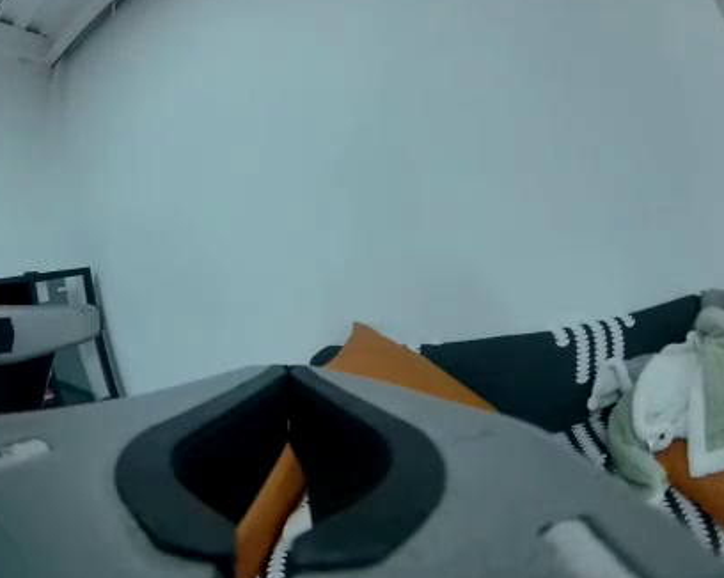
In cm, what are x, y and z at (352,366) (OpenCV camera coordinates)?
(-2.2, 20.9, 74.0)

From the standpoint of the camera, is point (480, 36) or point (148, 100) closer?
point (480, 36)

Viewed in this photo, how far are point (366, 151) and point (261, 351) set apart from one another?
2.650 ft

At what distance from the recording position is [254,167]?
0.812m

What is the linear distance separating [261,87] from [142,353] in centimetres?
142.3

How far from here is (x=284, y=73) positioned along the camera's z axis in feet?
2.331

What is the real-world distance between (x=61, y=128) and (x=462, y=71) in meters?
2.444

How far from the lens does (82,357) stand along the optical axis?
1122mm

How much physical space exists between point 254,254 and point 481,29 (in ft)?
3.565

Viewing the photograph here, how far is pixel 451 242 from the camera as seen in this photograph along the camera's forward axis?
2.611 ft

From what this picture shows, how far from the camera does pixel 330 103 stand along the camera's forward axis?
2.389 feet

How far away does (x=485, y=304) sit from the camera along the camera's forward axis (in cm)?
82.6

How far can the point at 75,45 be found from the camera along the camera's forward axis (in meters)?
0.670

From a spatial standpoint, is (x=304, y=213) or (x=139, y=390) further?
(x=139, y=390)

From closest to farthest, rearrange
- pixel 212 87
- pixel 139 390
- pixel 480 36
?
pixel 480 36
pixel 212 87
pixel 139 390

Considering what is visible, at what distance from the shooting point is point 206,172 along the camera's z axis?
0.838m

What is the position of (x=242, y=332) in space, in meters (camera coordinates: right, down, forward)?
(-0.452, 0.183, 0.978)

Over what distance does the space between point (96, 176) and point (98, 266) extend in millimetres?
538

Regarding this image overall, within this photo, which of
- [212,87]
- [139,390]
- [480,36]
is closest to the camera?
[480,36]

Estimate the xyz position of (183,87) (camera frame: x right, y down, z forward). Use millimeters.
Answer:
(-721, -841, 752)

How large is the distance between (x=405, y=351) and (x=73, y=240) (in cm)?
199.0

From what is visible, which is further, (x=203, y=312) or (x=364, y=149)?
(x=203, y=312)

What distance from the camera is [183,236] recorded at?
920 millimetres
